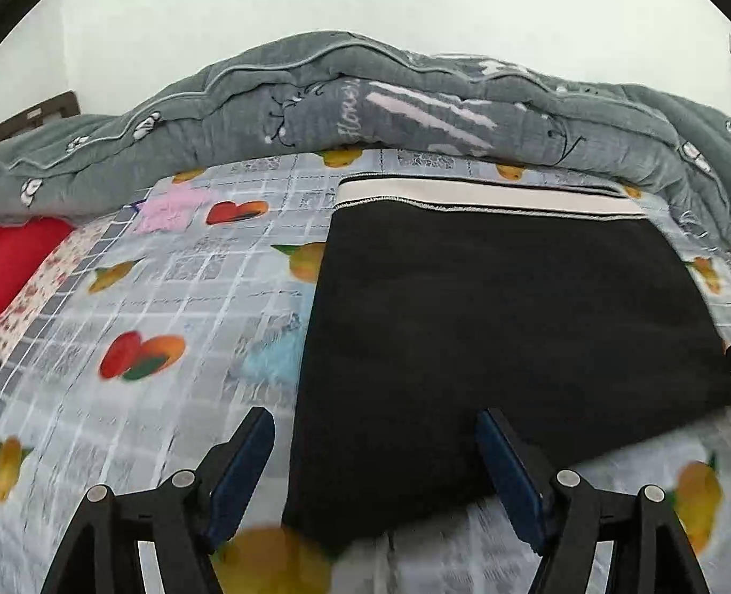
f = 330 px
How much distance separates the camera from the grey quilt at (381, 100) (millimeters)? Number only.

386

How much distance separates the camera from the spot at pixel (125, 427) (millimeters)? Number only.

151

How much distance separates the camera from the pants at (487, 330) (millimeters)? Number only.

168

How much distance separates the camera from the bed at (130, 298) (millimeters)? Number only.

252

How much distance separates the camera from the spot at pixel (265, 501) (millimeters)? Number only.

126

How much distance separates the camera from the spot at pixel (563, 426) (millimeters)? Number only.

123

